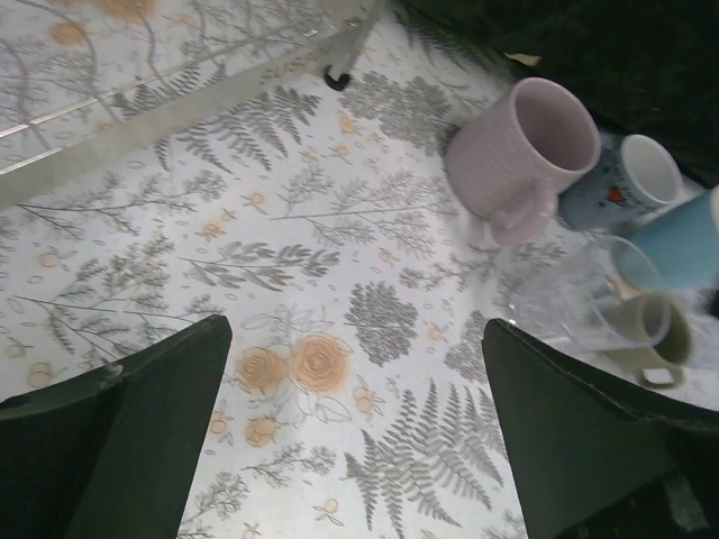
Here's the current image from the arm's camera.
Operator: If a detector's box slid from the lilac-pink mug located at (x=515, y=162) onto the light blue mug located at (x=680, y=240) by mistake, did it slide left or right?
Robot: right
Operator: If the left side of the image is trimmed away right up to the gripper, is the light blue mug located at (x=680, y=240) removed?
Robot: no
